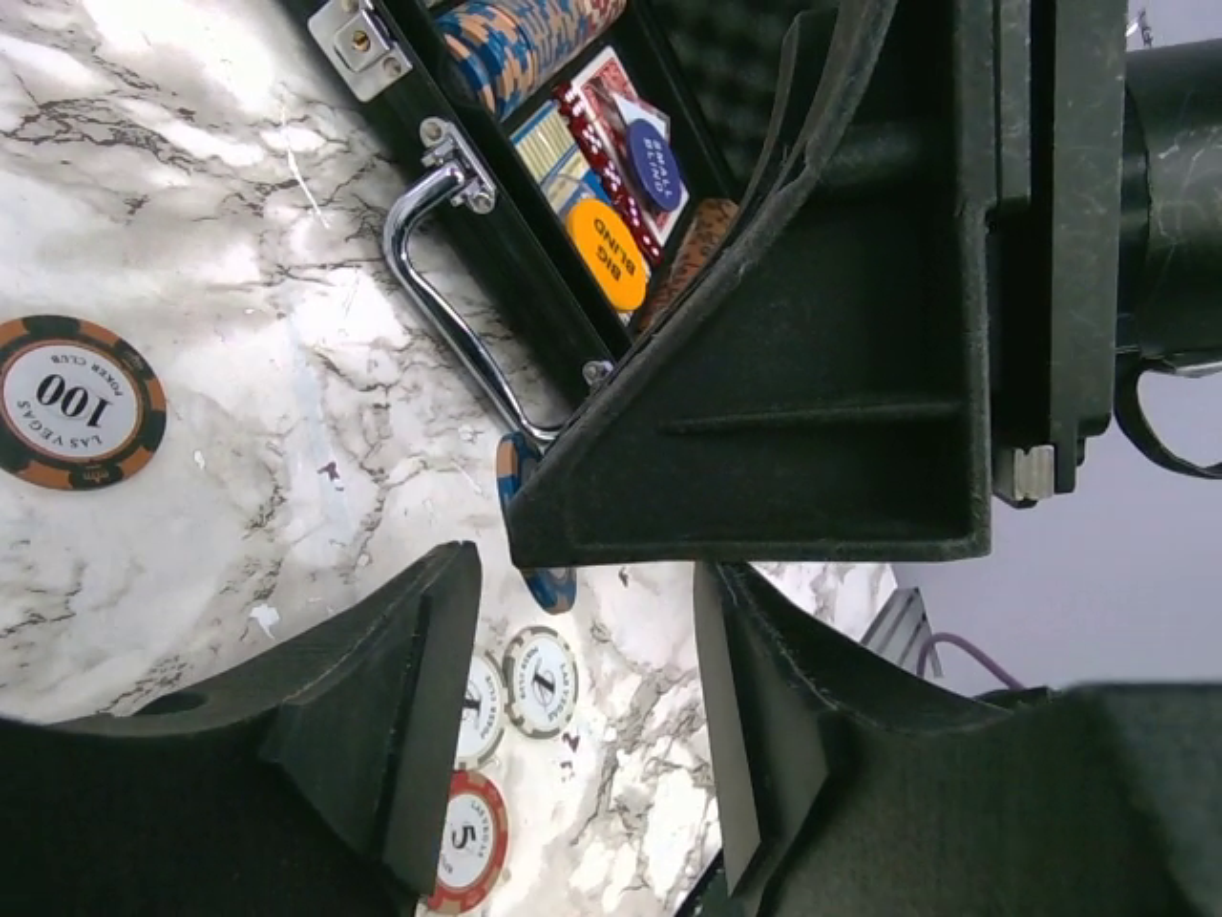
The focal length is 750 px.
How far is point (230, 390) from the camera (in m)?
0.201
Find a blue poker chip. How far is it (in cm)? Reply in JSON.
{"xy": [655, 167], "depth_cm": 37.8}
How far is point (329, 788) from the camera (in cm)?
7.2
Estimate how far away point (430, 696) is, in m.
0.111
